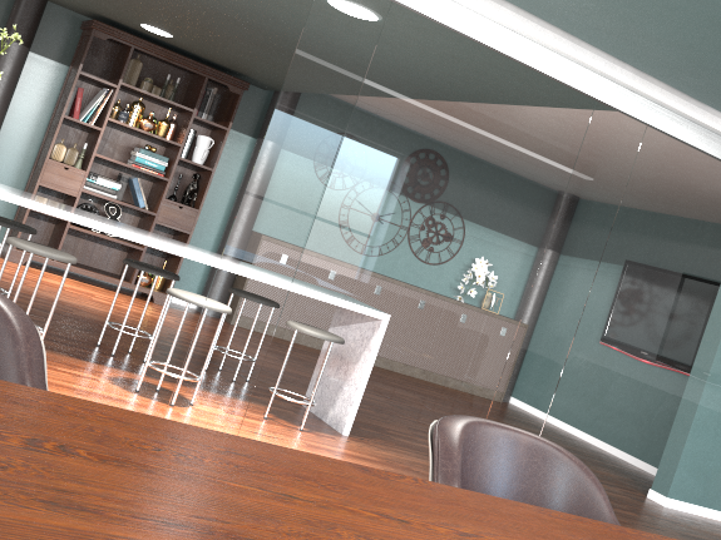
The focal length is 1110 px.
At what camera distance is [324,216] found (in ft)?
13.2

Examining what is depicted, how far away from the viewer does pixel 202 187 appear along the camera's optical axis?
31.1 ft

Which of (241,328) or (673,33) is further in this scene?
(241,328)

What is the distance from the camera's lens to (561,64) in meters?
4.31

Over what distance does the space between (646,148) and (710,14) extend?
1267 millimetres

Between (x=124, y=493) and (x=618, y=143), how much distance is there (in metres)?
3.74

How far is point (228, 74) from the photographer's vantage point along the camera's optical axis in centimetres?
926

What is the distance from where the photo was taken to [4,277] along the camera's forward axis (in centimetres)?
783

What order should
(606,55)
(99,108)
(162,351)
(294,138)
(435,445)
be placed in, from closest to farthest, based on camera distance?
1. (435,445)
2. (294,138)
3. (606,55)
4. (162,351)
5. (99,108)

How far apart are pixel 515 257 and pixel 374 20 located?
110 cm

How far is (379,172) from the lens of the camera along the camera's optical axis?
409cm

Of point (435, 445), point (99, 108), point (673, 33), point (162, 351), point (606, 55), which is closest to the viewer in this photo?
point (435, 445)

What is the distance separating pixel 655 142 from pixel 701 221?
1.46 feet

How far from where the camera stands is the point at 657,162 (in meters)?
4.60

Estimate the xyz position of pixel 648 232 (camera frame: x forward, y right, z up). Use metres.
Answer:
(4.64, 1.23, 0.16)

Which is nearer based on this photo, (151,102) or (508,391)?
(508,391)

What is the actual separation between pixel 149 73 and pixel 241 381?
19.6ft

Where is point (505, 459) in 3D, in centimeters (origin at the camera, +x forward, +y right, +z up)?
(213, 28, -36)

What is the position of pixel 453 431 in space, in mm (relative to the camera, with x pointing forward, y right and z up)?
(2005, 168, -291)

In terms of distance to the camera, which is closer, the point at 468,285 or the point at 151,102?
the point at 468,285

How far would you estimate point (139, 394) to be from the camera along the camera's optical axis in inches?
211

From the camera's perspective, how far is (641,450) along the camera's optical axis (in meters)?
4.81

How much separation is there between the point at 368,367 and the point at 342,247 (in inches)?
18.7
